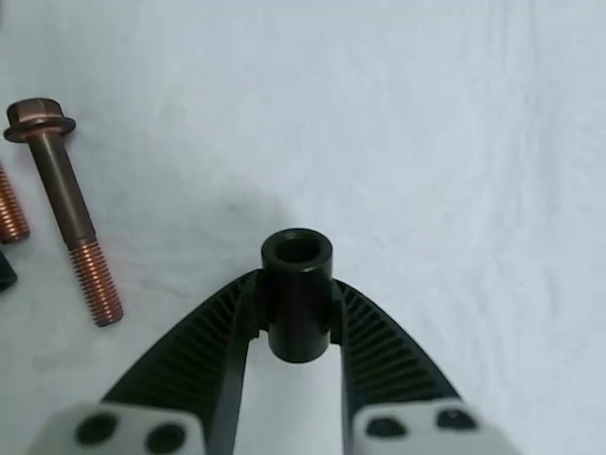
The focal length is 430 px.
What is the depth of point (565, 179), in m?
0.14
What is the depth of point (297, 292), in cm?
11.5
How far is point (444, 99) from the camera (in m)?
0.14
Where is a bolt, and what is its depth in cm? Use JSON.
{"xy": [39, 123], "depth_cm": 13.3}
